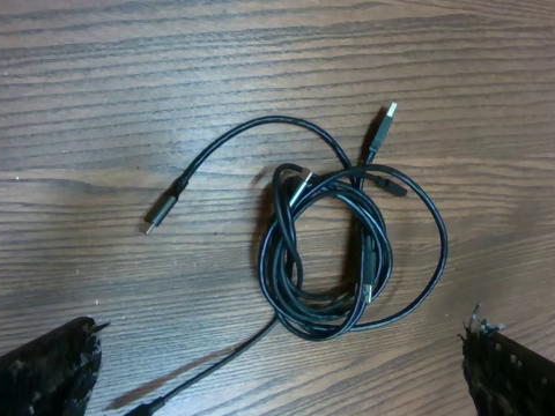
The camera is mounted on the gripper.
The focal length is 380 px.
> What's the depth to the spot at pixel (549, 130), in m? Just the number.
0.353
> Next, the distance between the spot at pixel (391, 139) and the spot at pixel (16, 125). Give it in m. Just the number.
0.254
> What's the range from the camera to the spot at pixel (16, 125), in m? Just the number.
0.219
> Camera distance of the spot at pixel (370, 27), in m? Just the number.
0.282
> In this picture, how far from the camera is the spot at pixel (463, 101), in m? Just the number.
0.317
